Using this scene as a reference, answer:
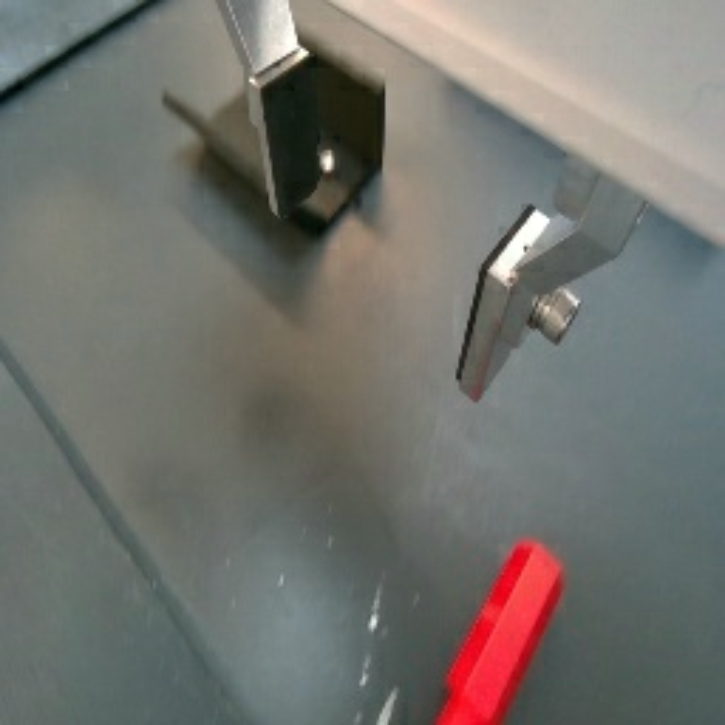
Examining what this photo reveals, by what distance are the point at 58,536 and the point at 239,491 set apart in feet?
0.25

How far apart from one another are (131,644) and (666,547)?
237mm

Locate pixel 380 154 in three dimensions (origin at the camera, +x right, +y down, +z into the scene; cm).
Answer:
(1.8, -10.5, 29.8)

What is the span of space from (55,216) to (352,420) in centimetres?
23.3

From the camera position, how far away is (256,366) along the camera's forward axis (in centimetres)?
24.7

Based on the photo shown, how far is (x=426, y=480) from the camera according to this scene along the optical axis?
219 millimetres

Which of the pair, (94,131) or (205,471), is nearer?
(205,471)

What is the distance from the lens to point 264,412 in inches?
9.27

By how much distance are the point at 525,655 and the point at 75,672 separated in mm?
170

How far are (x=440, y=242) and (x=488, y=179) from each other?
0.187 ft

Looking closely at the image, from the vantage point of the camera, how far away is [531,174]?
304 millimetres

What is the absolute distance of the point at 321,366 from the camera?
24.6cm

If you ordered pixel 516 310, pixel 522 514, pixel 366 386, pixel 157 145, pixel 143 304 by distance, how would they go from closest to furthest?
pixel 516 310 → pixel 522 514 → pixel 366 386 → pixel 143 304 → pixel 157 145

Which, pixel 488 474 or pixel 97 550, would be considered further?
pixel 488 474

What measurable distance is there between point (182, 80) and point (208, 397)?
0.740 feet

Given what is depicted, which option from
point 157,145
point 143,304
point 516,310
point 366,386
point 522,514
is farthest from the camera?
point 157,145

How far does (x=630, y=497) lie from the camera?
8.41 inches

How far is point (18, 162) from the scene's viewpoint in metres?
0.32

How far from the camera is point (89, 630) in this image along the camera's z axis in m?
0.17

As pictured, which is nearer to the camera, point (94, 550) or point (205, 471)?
point (94, 550)

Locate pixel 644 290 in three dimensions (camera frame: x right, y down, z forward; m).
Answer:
(0.174, -0.032, 0.263)

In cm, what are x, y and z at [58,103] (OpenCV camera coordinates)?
(-23.4, -15.4, 34.6)

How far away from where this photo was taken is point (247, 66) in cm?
14.7
